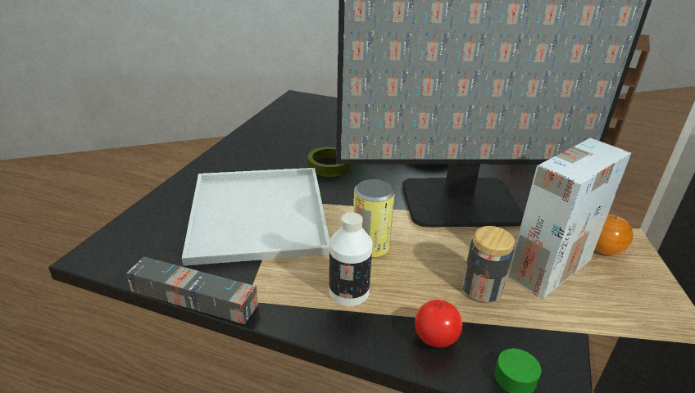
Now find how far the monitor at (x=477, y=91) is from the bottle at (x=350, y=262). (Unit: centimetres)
Around 39.5 cm.
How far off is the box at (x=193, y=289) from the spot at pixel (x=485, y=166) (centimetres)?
Around 71.3 cm.
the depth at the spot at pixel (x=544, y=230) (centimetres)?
Around 71.6 cm.
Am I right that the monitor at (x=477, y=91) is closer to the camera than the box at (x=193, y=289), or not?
Nope.
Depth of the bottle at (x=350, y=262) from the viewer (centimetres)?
Around 69.3 cm.
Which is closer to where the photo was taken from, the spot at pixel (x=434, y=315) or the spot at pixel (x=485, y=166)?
The spot at pixel (x=434, y=315).
